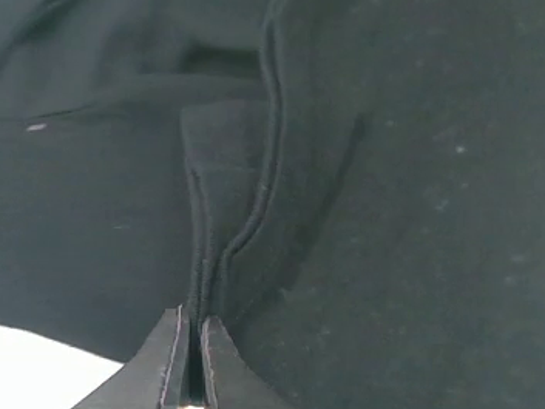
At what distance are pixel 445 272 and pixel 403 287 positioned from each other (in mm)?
15

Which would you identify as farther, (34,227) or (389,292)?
(34,227)

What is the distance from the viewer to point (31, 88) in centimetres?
25.1

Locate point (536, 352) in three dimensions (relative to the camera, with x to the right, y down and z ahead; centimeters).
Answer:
(8.4, 4.8, 20.0)

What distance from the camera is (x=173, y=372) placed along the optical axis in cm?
10.0

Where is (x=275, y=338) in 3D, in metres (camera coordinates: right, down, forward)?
(0.001, 0.044, 0.197)

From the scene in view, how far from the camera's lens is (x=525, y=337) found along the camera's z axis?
0.202 m

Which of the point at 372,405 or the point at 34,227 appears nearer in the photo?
the point at 372,405

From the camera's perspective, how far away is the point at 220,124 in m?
0.232

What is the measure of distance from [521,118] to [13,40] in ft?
0.669

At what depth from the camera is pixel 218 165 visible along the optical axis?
218 mm

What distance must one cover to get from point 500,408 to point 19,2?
0.803ft

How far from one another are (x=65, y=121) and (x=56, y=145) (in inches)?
0.43

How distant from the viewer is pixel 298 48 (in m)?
0.216

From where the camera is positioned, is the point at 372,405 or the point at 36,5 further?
the point at 36,5

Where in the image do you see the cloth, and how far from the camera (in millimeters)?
[442,155], 223 millimeters

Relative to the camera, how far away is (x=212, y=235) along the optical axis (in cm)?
19.5

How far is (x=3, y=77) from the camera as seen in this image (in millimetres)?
253
